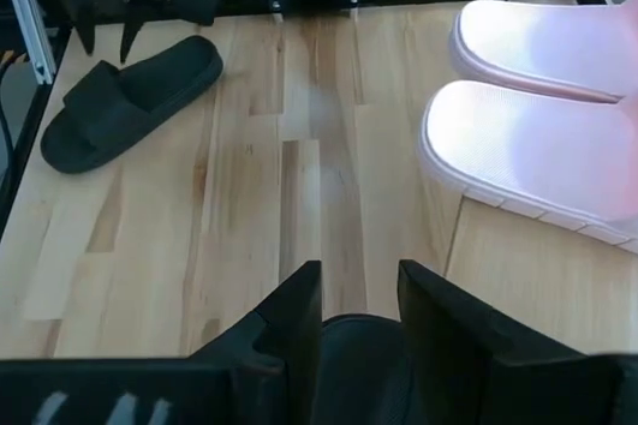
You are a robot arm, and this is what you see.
Q1. Considering only the pink slide at x=585, y=53 and the black slide at x=120, y=102, is the black slide at x=120, y=102 in the foreground or the background?
A) the foreground
B) the background
A1. B

Q2. Towing the black slide at x=120, y=102 and the pink slide at x=585, y=53 away from the lens together, is the black slide at x=120, y=102 the trailing one?
A) no
B) yes
A2. A

Q3. On the horizontal interval spanning the centers of the pink slide at x=585, y=53 and the black slide at x=120, y=102, which end, right or left, is the pink slide at x=585, y=53 at?
A) right
B) left
A3. A

Q4. Would nudging the camera rightward bring the black slide at x=120, y=102 closer to the middle of the view?
A) no
B) yes
A4. A

